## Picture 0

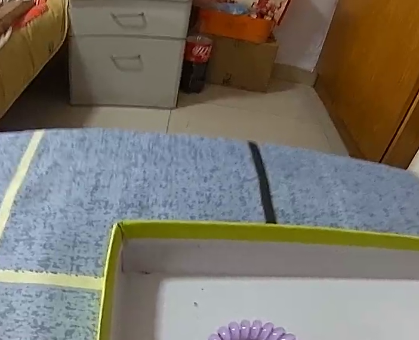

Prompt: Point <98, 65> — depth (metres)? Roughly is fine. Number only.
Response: 1.16

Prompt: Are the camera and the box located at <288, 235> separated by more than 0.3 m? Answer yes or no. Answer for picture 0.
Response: no

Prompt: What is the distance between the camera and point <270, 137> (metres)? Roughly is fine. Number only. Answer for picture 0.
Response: 1.28

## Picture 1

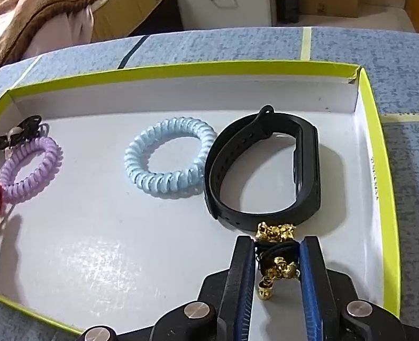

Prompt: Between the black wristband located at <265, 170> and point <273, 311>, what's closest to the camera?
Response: point <273, 311>

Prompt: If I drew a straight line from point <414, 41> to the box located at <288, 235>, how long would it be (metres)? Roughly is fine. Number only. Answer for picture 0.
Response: 0.98

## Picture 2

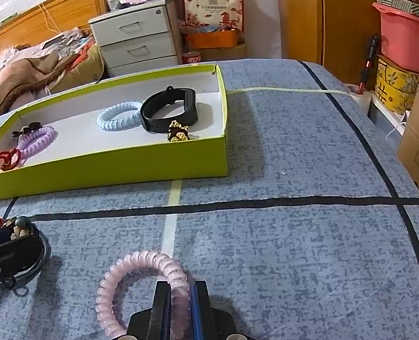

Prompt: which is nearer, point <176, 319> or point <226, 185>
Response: point <176, 319>

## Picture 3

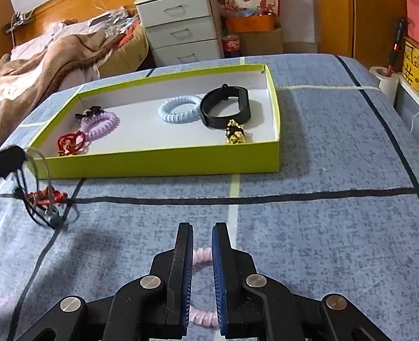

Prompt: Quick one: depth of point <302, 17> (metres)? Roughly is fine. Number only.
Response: 1.43

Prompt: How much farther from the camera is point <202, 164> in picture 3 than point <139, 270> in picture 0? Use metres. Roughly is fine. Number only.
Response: 0.05

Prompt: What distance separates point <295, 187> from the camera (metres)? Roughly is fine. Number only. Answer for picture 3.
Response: 0.19

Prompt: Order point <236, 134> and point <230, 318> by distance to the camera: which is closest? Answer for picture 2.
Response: point <230, 318>

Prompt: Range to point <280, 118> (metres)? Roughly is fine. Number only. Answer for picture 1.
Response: 0.16

